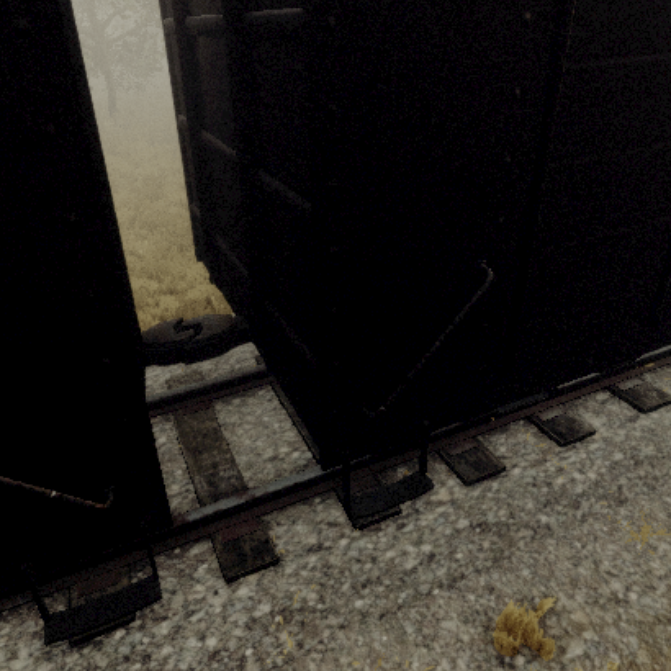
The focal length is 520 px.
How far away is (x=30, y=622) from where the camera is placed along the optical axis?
12.0 feet

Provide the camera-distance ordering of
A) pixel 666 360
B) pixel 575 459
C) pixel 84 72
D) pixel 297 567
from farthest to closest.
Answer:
pixel 666 360 > pixel 575 459 > pixel 297 567 > pixel 84 72

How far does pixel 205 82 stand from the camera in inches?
148

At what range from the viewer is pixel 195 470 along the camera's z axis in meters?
4.69

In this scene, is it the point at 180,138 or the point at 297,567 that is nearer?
the point at 297,567

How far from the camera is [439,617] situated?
3931 millimetres

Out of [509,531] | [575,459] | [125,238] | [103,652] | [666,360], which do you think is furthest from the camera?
[125,238]

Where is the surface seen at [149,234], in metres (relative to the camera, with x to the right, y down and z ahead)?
(-3.89, -2.13, 10.37)

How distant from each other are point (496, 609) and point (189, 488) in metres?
2.51

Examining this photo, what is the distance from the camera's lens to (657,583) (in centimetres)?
418

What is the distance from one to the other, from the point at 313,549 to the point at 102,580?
5.01 feet

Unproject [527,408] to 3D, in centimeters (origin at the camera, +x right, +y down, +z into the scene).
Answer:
(181, 65, 535)

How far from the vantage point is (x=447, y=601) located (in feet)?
13.2

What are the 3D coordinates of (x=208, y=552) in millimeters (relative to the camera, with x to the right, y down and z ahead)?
(-986, 1600, 4113)

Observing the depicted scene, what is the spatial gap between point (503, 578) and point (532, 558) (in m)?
0.31

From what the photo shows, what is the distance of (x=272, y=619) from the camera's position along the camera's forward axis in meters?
3.77

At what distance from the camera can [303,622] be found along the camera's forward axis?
379 cm

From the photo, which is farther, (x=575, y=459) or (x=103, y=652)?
(x=575, y=459)

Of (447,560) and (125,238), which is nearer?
(447,560)

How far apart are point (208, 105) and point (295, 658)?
394cm

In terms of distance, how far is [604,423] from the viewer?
5319 mm

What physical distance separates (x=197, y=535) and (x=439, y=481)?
2.03 meters

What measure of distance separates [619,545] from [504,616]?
126cm
